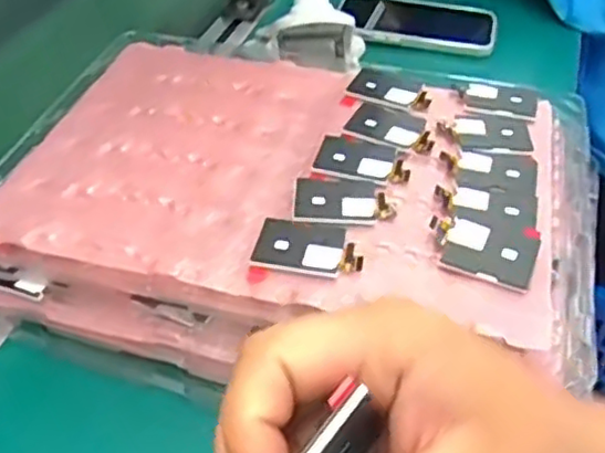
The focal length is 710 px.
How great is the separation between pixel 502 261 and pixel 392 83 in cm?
18.0

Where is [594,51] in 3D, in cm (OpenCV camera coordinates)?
(33.7, -20.2, 82.4)

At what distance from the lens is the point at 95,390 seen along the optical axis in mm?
377

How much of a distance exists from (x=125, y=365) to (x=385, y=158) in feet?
0.64

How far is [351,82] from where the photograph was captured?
50.0 centimetres

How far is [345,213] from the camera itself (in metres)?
0.40

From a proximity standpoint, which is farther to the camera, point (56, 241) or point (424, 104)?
point (424, 104)

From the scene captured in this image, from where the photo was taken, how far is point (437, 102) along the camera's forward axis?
0.48 metres

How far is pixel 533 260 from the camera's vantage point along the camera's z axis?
37.3 cm

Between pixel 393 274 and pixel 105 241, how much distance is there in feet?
0.52

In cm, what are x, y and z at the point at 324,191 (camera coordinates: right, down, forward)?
(1.3, -2.0, 41.1)

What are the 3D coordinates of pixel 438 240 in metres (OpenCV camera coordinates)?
(0.074, 0.007, 0.385)

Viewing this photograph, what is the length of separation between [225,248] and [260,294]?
0.04 meters

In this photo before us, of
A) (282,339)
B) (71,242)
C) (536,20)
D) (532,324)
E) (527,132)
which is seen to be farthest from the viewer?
(536,20)

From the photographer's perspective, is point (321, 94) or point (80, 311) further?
point (321, 94)

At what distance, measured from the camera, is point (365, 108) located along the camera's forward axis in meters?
0.47

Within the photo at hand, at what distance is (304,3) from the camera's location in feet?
1.82

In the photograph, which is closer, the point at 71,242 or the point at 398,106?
the point at 71,242

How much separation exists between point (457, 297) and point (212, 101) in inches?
9.00

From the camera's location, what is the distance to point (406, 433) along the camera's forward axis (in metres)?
0.19

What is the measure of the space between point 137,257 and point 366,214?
0.13m

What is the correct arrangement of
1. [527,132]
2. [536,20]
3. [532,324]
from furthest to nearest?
[536,20] → [527,132] → [532,324]

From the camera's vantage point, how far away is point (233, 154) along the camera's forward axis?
0.45 metres
